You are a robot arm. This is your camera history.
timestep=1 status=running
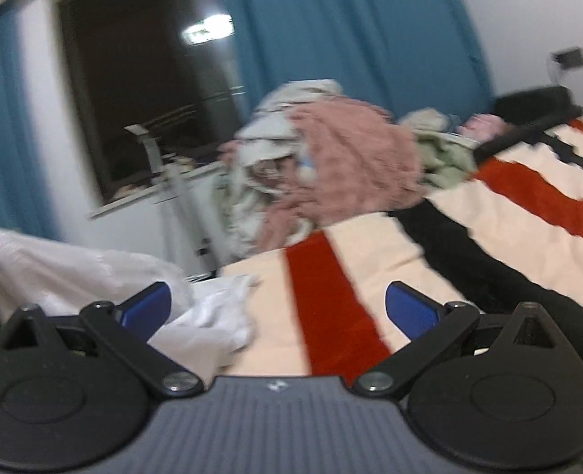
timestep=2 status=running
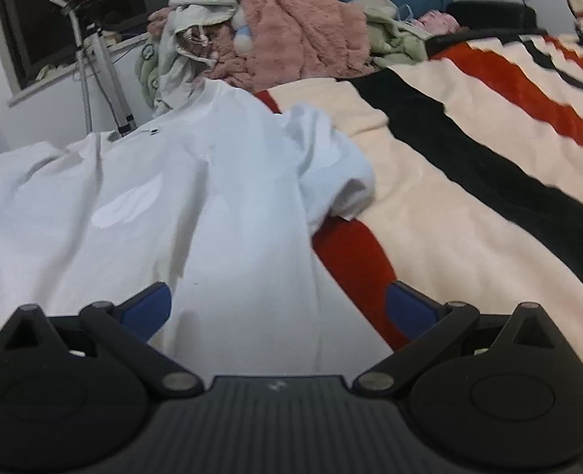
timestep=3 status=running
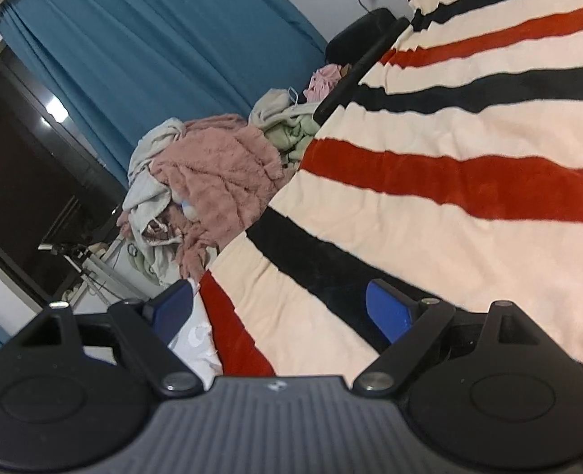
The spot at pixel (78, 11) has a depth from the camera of 1.27 m.
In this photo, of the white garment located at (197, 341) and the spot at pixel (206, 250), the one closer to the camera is the white garment located at (197, 341).
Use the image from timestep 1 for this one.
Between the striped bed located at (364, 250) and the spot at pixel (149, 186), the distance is 1.49 m.
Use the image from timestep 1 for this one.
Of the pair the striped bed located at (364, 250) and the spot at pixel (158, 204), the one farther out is the spot at pixel (158, 204).
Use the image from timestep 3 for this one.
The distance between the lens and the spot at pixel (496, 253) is 0.28 m.
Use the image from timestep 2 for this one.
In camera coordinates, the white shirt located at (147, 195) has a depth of 0.31 m.
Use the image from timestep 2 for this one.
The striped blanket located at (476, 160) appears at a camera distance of 0.30 m.
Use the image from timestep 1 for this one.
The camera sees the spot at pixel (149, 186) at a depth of 1.68 m.
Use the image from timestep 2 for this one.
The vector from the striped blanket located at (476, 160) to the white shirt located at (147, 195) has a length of 0.33 m.
